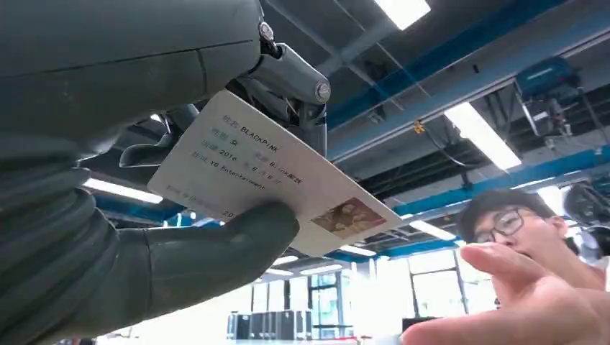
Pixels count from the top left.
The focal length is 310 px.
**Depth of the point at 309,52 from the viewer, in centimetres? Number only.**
217.5

